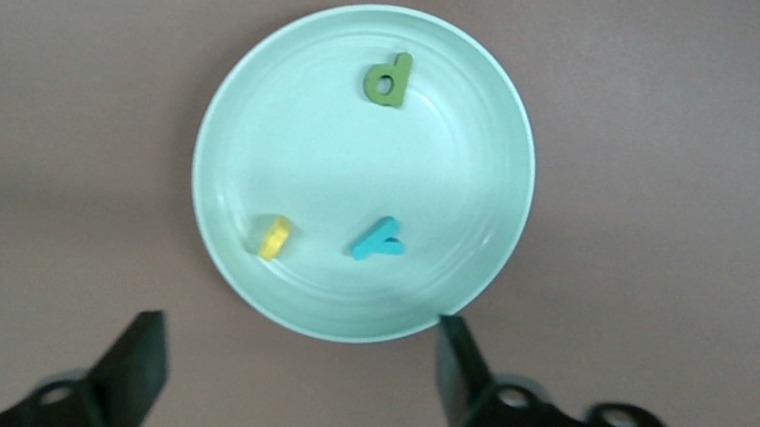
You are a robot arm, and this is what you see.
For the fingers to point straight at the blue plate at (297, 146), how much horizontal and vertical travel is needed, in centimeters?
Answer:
Getting the TCP in line with the blue plate takes 1.3 cm to the left and 4.0 cm up.
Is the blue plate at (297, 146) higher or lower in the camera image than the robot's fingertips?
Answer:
In the camera image, the blue plate at (297, 146) appears higher than the robot's fingertips.
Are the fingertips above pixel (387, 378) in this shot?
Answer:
Yes.
